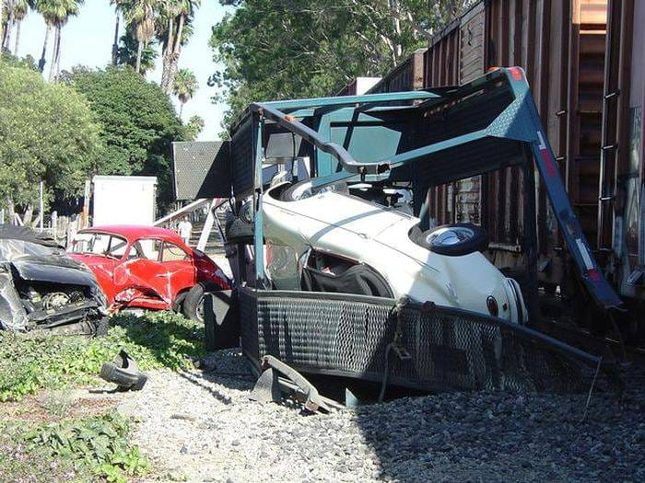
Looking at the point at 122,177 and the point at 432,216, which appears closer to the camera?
the point at 432,216

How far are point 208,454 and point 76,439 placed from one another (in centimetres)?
80

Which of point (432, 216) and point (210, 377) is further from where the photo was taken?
point (432, 216)

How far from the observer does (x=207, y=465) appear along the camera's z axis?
17.6ft

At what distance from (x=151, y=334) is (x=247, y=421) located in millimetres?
4673

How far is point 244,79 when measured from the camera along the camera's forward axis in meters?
41.0

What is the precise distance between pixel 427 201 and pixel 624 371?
9.77ft

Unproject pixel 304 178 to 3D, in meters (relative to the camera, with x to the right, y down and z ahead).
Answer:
(-0.16, -0.58, 8.33)

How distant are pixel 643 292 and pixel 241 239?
355 centimetres

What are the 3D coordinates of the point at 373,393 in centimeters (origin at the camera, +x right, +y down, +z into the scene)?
(37, 111, 669)

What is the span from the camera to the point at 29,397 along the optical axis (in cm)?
772

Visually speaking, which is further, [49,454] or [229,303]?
[229,303]

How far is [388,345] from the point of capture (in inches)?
243

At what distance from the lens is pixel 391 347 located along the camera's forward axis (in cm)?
615

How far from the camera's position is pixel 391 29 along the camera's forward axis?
30.3 m

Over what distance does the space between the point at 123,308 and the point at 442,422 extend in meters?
8.75

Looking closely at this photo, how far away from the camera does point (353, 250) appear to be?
670 centimetres

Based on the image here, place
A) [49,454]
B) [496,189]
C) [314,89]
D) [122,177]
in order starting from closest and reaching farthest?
[49,454]
[496,189]
[122,177]
[314,89]

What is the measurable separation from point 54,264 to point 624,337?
6173mm

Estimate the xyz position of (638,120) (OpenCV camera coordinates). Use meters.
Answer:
(2.32, -0.89, 6.75)

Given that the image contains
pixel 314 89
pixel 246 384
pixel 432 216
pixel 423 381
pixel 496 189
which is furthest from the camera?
pixel 314 89

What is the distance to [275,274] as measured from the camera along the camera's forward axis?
24.4 feet

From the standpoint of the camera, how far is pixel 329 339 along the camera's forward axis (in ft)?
21.2
